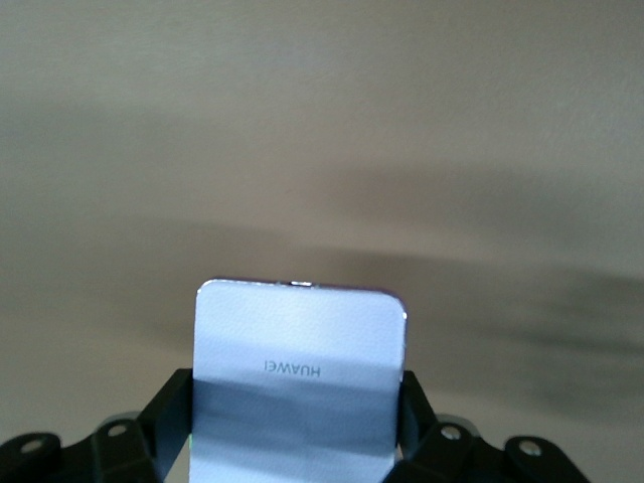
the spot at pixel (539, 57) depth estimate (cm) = 20
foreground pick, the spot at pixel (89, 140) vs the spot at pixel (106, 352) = spot at pixel (89, 140)
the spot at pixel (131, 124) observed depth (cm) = 23
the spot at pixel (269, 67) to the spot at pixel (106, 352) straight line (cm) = 22
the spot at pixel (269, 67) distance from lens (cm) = 21
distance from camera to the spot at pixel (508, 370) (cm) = 25
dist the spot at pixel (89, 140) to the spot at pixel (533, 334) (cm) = 30
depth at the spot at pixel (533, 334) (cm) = 24
